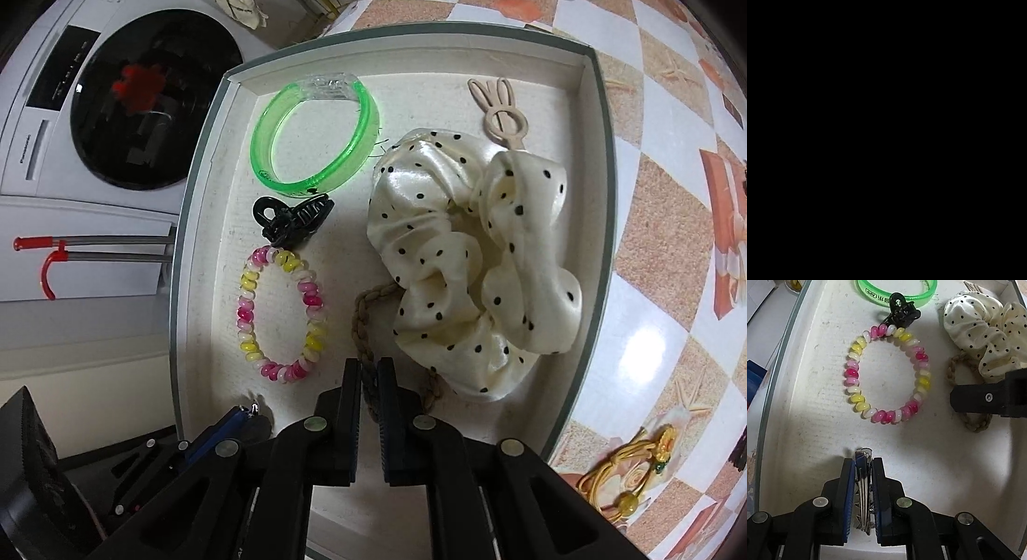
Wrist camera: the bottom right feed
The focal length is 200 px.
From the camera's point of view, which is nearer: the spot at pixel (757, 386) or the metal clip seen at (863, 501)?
the metal clip seen at (863, 501)
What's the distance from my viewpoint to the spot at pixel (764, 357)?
roughly 69 centimeters
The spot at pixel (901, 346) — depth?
roughly 15 centimeters
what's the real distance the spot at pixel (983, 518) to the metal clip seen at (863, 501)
roughly 11 centimeters
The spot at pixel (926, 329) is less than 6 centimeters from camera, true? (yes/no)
no
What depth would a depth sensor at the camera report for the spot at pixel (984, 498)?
roughly 15 centimeters
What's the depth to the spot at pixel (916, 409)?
roughly 14 centimeters
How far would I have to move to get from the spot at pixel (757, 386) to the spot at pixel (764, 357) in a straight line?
roughly 13 centimeters
